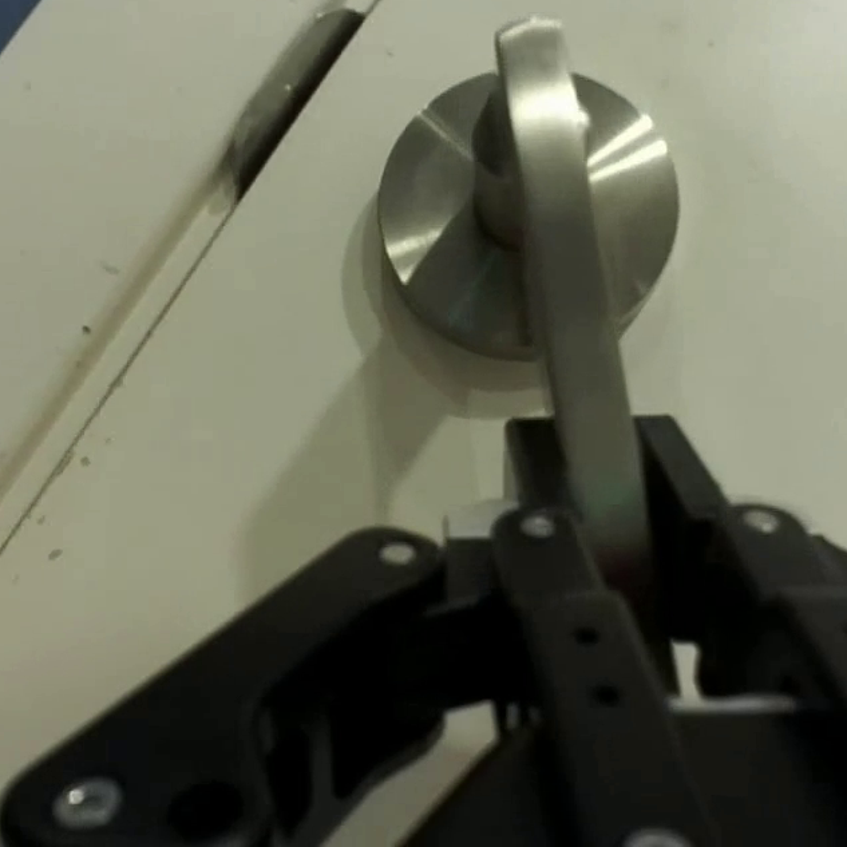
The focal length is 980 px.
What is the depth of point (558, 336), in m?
0.150
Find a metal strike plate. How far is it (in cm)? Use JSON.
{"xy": [297, 98], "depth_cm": 24.9}
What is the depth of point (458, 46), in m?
0.252
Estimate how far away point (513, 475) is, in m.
0.155
